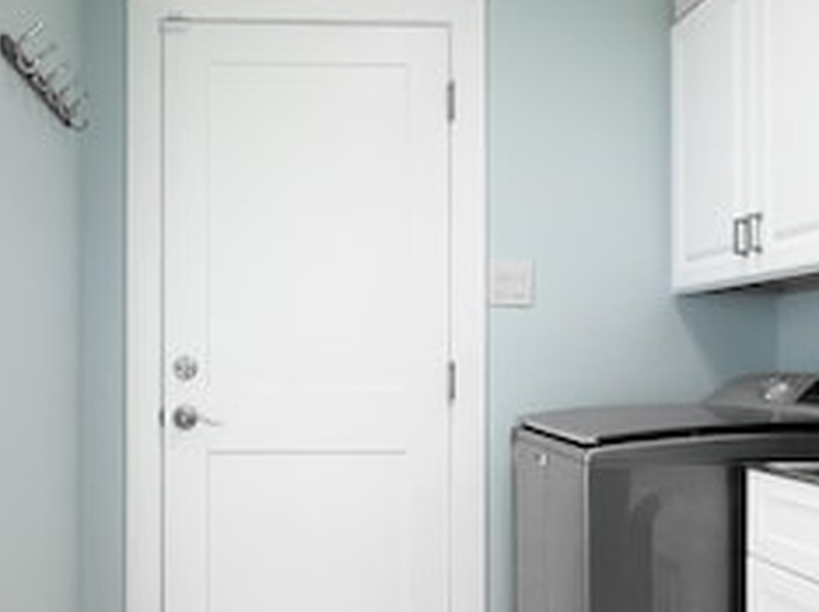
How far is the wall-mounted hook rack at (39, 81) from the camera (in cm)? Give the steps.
Opposite edges: (6, 30), (81, 129)
True span ~ 26.4 cm
Apparent span = sqrt((81 - 6)**2 + (129 - 30)**2) = 124 px
Focal length ~ 1090 px
Depth = focal length * true span / apparent span = 1090 * 26.4 / 124 = 232.1 cm
